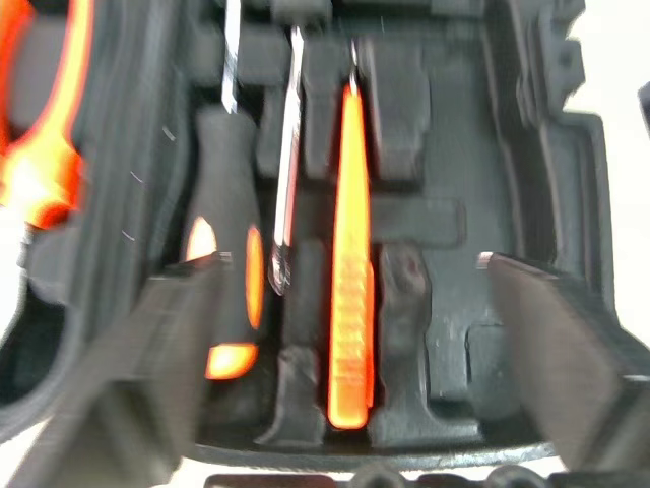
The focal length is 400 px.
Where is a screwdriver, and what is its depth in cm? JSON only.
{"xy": [352, 277], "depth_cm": 11.5}
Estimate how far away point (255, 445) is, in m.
0.107
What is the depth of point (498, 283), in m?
0.101
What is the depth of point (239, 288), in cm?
11.8
